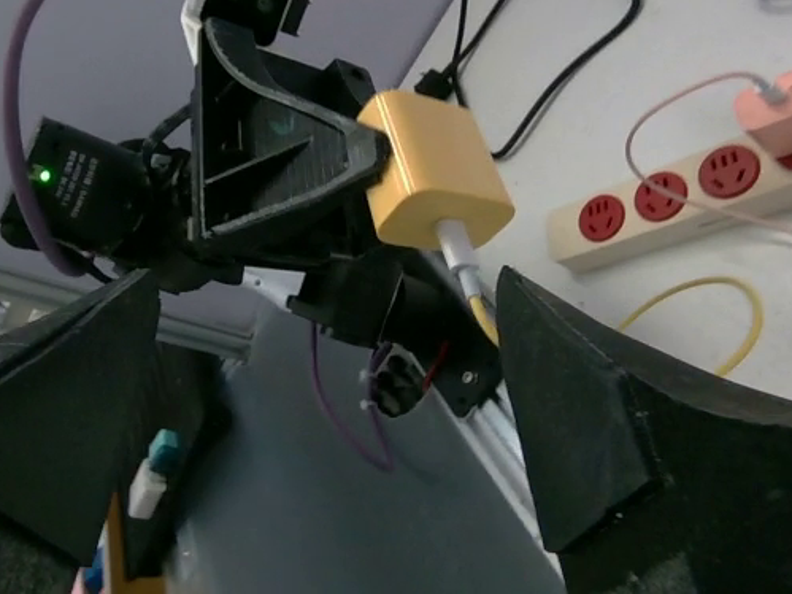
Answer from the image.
Horizontally, the pink plug is offset from the gripper to the right.
The pink plug is at a depth of 0.337 m.
Right now, the white power strip is 0.351 m from the gripper tips.
